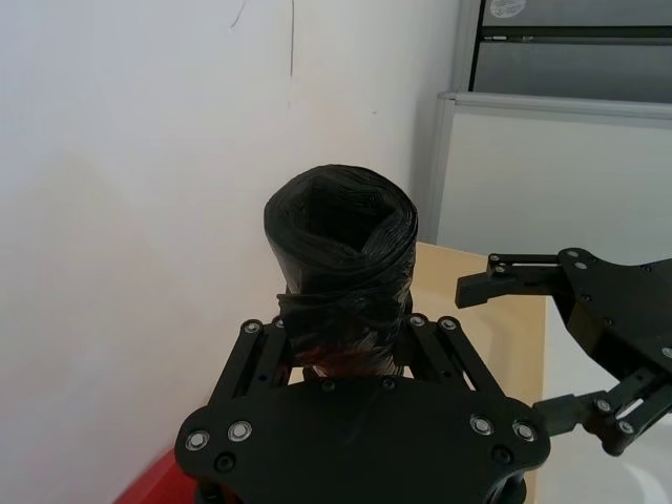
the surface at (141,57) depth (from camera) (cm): 23
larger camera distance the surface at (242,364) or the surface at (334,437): surface at (242,364)
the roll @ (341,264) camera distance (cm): 12
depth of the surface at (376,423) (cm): 12
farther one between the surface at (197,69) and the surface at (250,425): surface at (197,69)
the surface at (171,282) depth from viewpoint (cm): 30
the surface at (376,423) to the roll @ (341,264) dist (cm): 5
